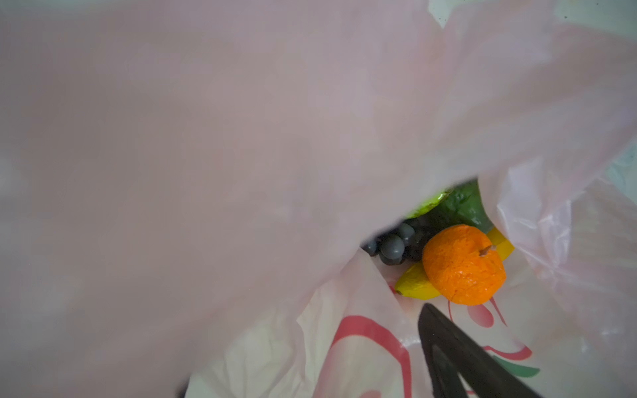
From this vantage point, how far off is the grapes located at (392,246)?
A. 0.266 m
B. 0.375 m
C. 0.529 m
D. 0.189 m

D.

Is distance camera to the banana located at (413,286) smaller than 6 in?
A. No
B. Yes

A.

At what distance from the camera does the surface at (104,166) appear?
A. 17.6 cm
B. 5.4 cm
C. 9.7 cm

A.

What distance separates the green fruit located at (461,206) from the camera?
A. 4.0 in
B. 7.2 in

B.

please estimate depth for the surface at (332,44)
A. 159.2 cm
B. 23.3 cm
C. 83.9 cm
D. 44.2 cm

B.

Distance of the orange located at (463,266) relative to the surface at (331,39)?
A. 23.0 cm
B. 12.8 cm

A.

